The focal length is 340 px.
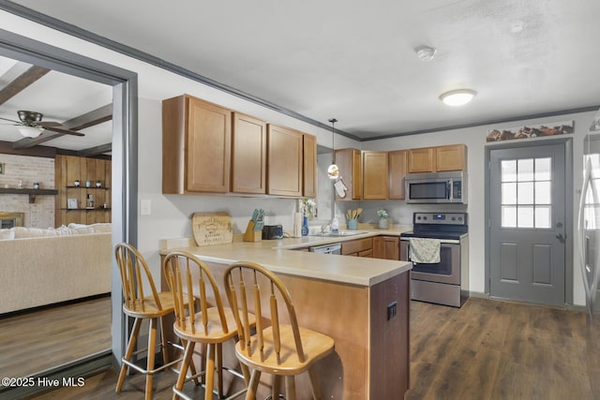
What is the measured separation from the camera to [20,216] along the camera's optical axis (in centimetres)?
677

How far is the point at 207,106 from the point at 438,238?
3.14 metres

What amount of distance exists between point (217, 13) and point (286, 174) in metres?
1.71

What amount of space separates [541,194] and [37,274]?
19.4 feet

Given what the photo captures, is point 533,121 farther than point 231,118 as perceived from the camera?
Yes

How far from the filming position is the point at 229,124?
2.88 m

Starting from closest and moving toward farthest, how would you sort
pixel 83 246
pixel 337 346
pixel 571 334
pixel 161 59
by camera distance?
pixel 337 346
pixel 161 59
pixel 571 334
pixel 83 246

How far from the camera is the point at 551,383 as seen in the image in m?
2.30

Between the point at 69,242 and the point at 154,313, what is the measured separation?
2.65 m

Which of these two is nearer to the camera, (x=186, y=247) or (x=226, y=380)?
(x=226, y=380)

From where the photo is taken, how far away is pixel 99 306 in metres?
3.94

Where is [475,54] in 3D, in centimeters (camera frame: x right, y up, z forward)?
(132, 109, 256)

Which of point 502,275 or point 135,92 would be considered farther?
point 502,275

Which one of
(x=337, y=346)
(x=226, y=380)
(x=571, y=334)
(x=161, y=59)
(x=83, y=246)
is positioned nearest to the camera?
(x=337, y=346)

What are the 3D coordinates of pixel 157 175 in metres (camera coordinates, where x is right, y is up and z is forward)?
(-1.11, 0.19, 2.67)

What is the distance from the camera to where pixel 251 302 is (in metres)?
2.10

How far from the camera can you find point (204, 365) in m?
2.31

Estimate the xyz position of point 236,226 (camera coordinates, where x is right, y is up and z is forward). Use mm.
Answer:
(-630, -261, 3383)

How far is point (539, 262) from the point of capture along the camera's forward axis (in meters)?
4.16

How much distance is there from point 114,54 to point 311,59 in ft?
4.70

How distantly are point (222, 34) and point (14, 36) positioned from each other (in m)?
1.18

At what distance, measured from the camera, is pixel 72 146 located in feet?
23.0

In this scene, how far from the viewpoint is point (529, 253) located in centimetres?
422
